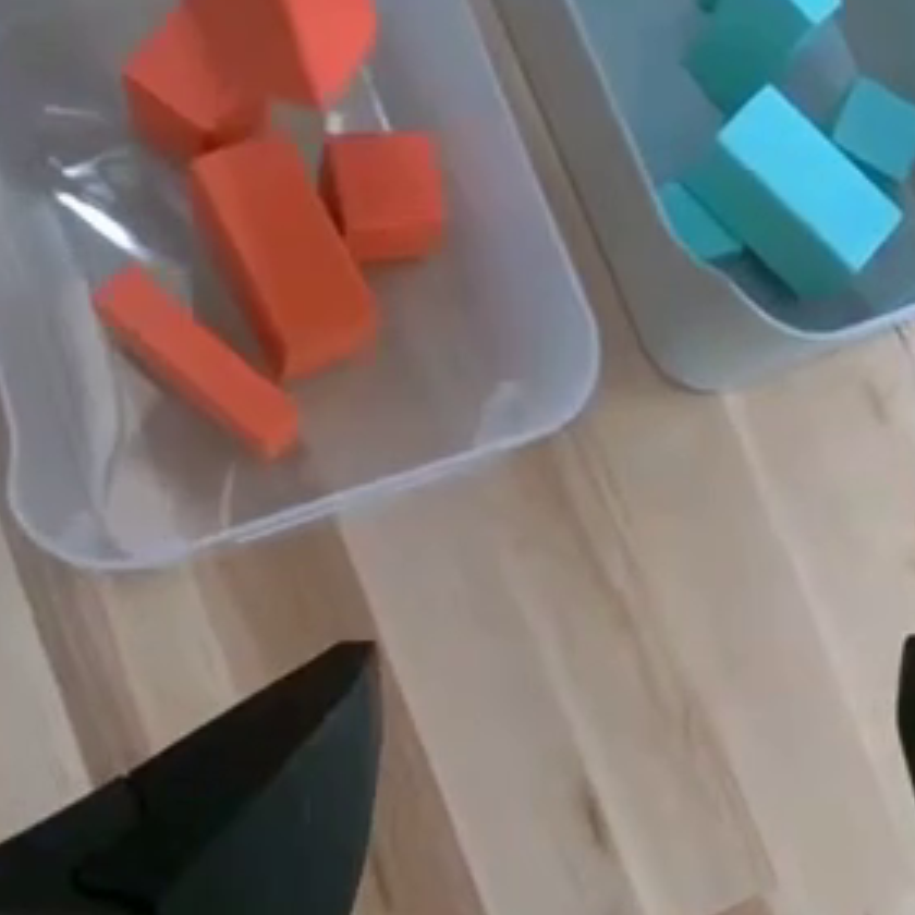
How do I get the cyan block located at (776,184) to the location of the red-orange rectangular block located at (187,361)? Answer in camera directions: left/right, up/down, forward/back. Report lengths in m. Left: 0.167 m, down: 0.060 m, back: 0.041 m.
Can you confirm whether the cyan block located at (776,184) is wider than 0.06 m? Nope.
